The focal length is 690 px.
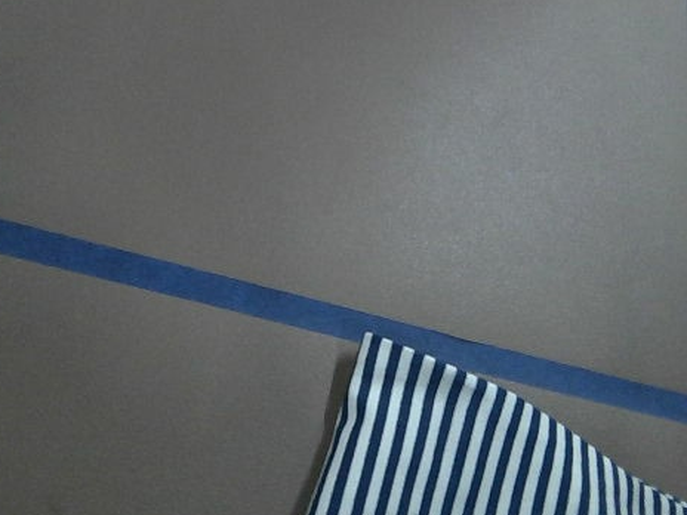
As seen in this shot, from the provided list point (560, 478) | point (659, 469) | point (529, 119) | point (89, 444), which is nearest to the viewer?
point (89, 444)

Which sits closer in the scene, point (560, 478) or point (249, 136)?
point (560, 478)

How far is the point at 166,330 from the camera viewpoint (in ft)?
0.647

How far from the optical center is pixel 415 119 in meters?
0.244

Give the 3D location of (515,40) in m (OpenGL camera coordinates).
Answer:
(0.067, 0.085, -0.268)

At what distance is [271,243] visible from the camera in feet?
0.704

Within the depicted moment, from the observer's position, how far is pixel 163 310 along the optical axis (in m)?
0.199

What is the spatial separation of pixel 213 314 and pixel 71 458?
0.175 feet

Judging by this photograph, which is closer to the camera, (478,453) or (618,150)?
(478,453)

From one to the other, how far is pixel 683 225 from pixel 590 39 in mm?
84

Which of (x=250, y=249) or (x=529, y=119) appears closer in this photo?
(x=250, y=249)

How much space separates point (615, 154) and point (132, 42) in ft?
0.590

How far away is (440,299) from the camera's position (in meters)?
0.223

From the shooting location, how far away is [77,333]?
0.625 feet

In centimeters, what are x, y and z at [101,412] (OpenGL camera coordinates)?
(-6.5, -4.2, -18.6)

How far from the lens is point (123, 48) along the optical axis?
0.223 meters

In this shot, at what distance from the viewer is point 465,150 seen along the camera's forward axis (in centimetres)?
24.5

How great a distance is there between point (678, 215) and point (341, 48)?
14.1cm

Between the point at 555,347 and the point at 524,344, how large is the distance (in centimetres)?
1.1

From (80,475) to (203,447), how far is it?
3.2 cm

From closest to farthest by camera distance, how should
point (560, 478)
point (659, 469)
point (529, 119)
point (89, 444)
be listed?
point (89, 444)
point (560, 478)
point (659, 469)
point (529, 119)

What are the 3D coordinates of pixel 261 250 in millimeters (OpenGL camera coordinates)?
(-25, 2, -213)

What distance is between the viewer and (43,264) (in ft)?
0.637
